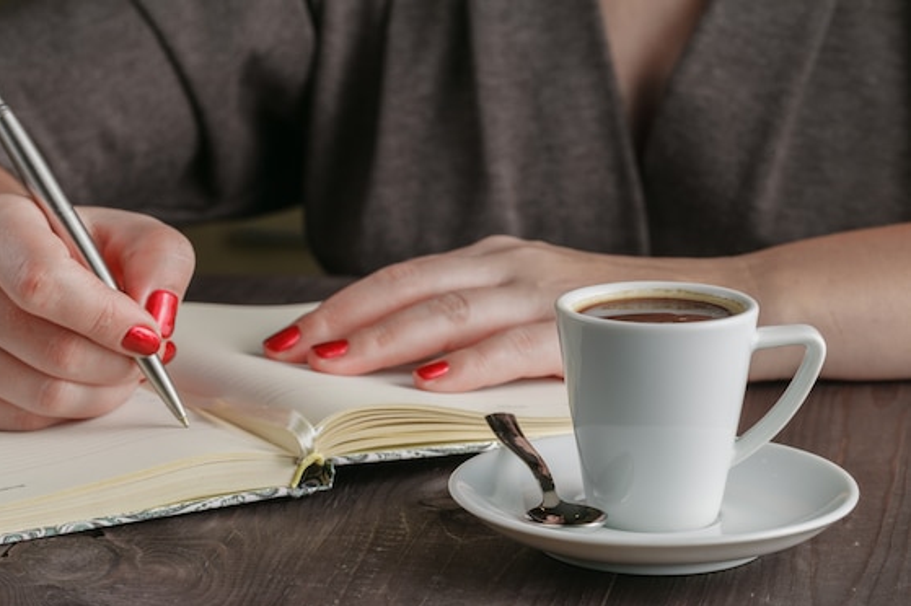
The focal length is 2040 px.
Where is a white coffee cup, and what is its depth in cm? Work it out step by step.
Pixel: (667, 396)
Opposite edges: (634, 530), (696, 285)
Apparent span = sqrt((696 - 634)**2 + (530 - 285)**2) = 253 px
True span ~ 7.9 cm
Depth = focal length * true span / apparent span = 2040 * 7.9 / 253 = 63.7 cm
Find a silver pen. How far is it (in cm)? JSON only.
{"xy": [64, 219], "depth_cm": 74.4}
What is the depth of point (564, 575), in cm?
63.2
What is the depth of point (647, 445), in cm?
64.1
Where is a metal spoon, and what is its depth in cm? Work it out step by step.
Pixel: (545, 479)
Opposite edges: (492, 414), (579, 526)
Apparent span = sqrt((579 - 492)**2 + (526 - 414)**2) = 142 px
True span ~ 4.6 cm
Depth = focal length * true span / apparent span = 2040 * 4.6 / 142 = 66.1 cm
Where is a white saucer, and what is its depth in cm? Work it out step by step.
Pixel: (740, 535)
Opposite edges: (450, 492), (848, 512)
Apparent span = sqrt((848 - 450)**2 + (512 - 492)**2) = 399 px
True span ~ 12.6 cm
Depth = focal length * true span / apparent span = 2040 * 12.6 / 399 = 64.4 cm
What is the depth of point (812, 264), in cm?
85.7
